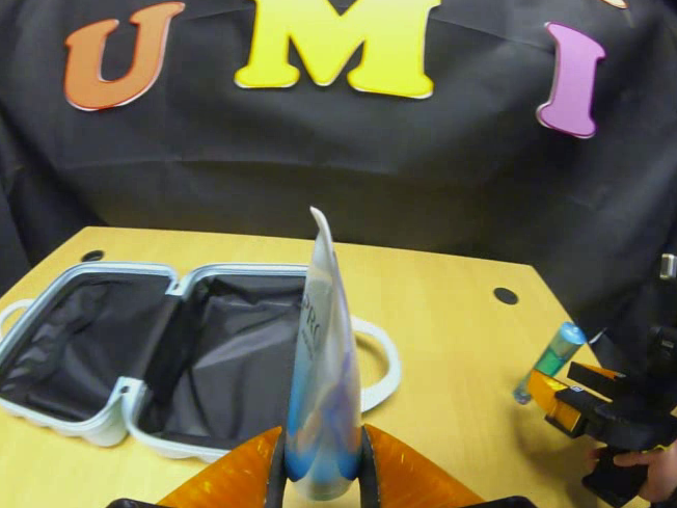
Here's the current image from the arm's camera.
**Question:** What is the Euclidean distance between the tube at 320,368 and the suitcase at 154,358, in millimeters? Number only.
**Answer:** 288

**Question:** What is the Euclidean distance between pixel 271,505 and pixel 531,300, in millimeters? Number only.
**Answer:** 645

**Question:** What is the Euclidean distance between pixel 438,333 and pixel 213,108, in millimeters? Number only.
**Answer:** 586

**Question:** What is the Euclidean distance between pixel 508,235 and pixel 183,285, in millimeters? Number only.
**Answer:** 626

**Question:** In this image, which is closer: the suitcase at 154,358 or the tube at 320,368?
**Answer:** tube

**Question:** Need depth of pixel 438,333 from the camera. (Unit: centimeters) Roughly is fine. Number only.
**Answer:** 47

